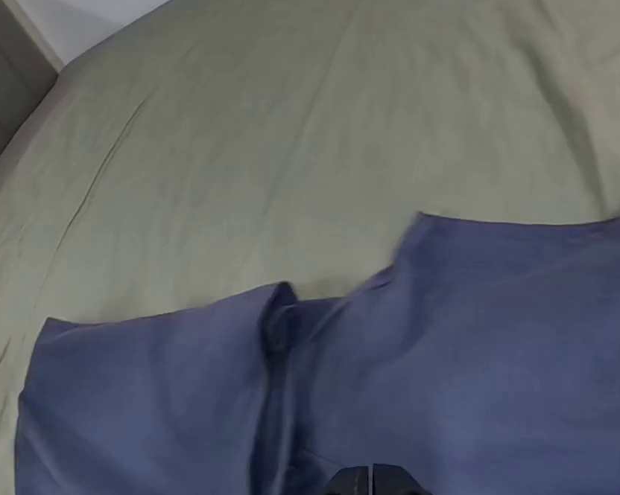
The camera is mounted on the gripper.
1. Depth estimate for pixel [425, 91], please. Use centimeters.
40.7 centimeters
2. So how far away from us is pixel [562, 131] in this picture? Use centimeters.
30.5 centimeters
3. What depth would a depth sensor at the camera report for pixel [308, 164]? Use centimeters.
39.5 centimeters
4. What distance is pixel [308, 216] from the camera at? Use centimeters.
34.8 centimeters
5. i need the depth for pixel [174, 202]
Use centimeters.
44.6 centimeters
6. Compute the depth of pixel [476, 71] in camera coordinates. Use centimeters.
40.2 centimeters
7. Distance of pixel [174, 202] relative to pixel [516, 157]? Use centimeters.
34.0 centimeters
